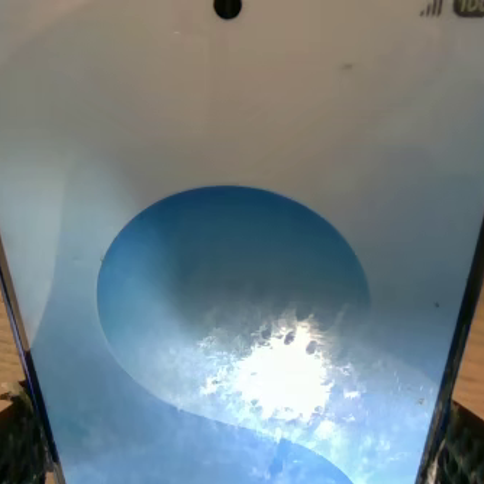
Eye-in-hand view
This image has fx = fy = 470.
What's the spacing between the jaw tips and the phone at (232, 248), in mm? around 43 mm
